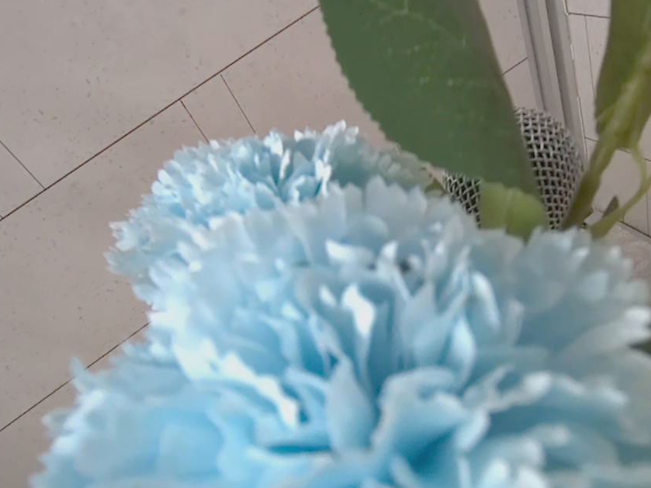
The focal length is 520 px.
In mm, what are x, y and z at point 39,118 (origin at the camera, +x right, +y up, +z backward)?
(-203, 81, -437)

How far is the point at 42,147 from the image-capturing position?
444 millimetres

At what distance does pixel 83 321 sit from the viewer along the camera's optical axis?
1.649 ft

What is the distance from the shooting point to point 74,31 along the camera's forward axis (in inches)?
16.68

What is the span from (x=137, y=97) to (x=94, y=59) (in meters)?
0.035

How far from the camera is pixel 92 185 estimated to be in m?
0.463

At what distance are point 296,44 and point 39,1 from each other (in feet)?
0.575

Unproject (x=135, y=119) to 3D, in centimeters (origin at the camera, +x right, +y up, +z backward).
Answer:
(-14.3, 8.6, -45.4)

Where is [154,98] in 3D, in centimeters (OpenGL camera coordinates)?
(-12.8, 10.1, -45.2)

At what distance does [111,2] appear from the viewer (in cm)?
42.3

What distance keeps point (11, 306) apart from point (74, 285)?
4.9 cm

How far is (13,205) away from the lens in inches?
17.87

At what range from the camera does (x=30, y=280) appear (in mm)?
477

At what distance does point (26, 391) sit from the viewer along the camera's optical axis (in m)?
0.512

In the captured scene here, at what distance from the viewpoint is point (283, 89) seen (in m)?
0.475
